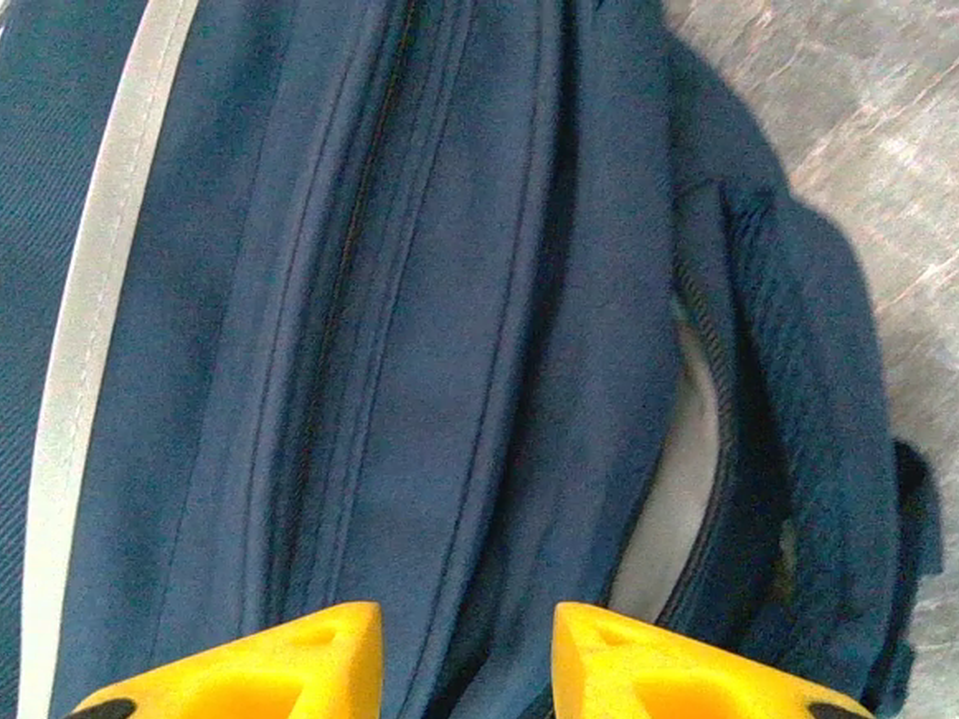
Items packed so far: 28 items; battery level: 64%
Operator: Should the hand be moved left or right to match up with the spot at (806, 414)? Tell me briefly.
Robot: Confirmed: right.
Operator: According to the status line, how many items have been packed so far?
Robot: 28 items
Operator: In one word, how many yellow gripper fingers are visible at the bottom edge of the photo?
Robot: Two
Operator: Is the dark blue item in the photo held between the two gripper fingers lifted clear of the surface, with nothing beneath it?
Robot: No, it is not.
Operator: What's the distance from my viewpoint to the spot at (806, 414)? Roughly is fine. Answer in a sentence.
Robot: It's roughly 115 mm from the lens.
Operator: Using the camera on the wrist, should the hand be nudged up or down to point right at the spot at (806, 414)? Answer in a sentence.
Robot: Shift up, then it points at the spot at (806, 414).
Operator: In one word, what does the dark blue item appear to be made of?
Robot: Fabric
